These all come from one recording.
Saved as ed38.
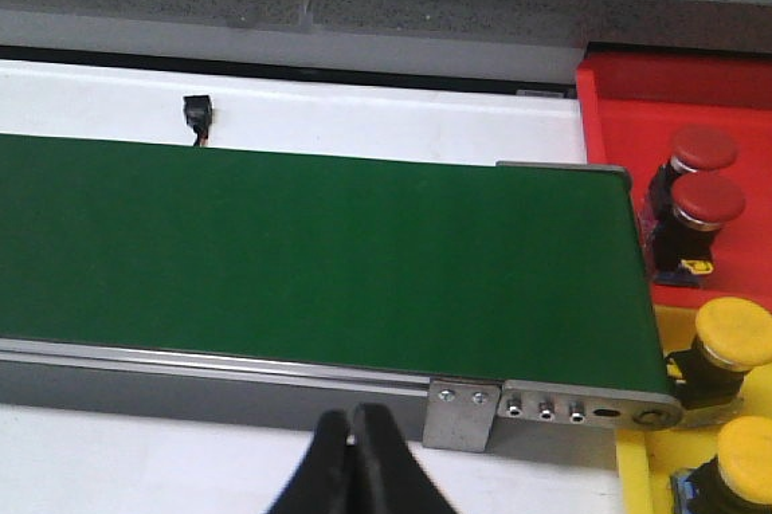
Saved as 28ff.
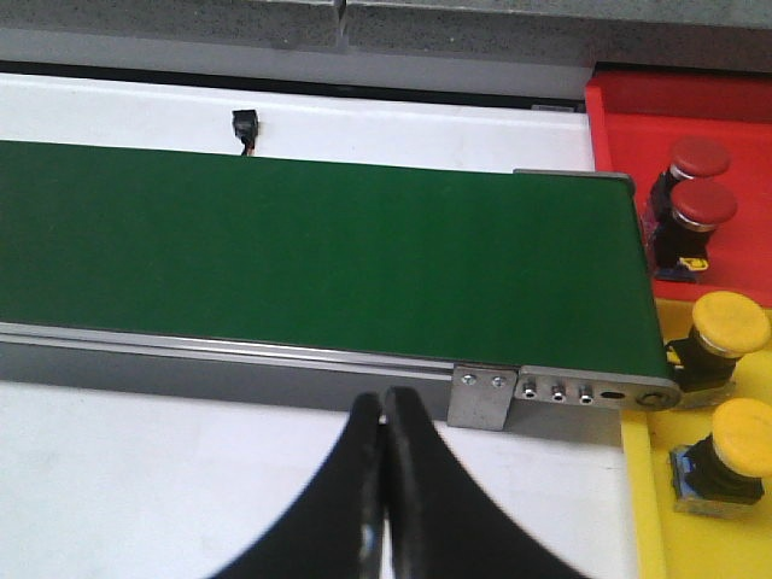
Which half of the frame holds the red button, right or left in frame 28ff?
right
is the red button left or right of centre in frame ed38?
right
